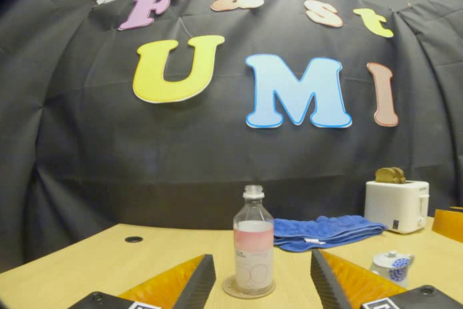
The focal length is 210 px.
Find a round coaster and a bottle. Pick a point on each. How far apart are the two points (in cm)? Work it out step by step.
Round coaster: pixel (231, 290), depth ≈ 31.7 cm
Bottle: pixel (251, 221), depth ≈ 30.5 cm
Gap in the image plane ≈ 16.5 cm
Depth gap = 31.7 − 30.5 = 1.2 cm
Straight-line distance = √(gap in the image plane² + depth gap²) = √(16.5² + 1.2²) = 16.5 cm
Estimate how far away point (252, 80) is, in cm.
72.3
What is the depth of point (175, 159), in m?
0.681
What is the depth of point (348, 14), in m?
0.815
